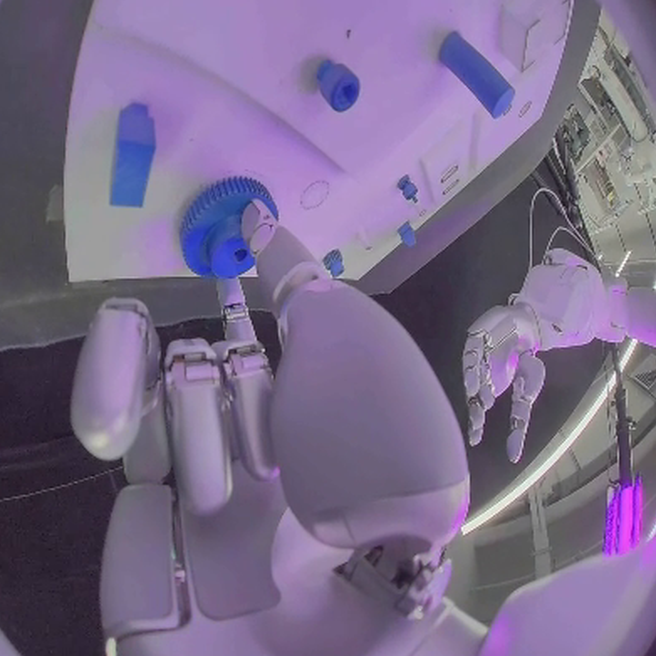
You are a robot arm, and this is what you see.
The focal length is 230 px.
The camera sees point (326, 168) at a depth of 0.136 m.
Between point (116, 467) and point (244, 202), the one lying at greater depth is point (116, 467).
From the viewpoint, point (468, 207) is farther than the toothed blue gear located at (222, 225) by approximately 0.286 m.
Point (247, 171) appears at a camera distance of 0.105 m.
Relative to the camera, point (458, 166) sits at a depth of 0.213 m.
